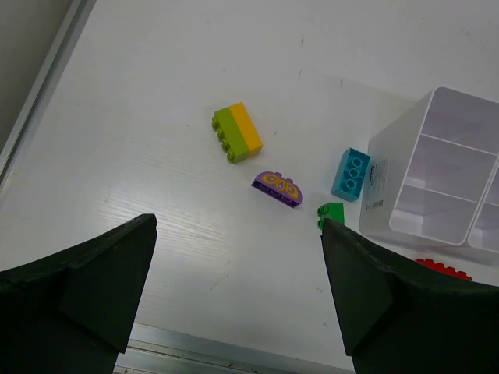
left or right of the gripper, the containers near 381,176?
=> Right
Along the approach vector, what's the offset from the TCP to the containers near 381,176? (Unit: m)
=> 0.170 m
